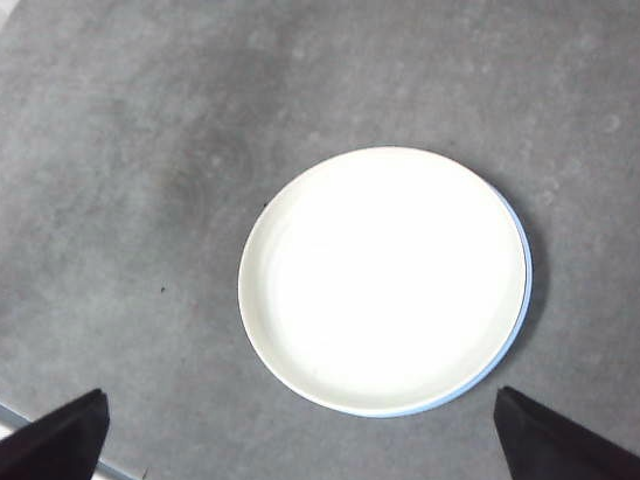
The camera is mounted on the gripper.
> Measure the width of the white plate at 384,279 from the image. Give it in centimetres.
21.6 centimetres
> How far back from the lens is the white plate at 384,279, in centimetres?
39.6 centimetres
